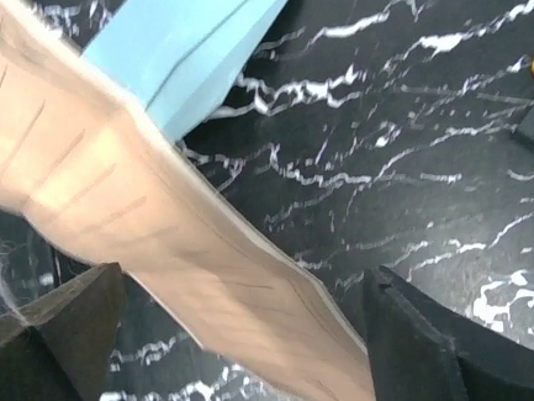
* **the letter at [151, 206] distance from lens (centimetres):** 16
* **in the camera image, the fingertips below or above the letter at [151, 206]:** below
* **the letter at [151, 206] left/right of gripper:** left
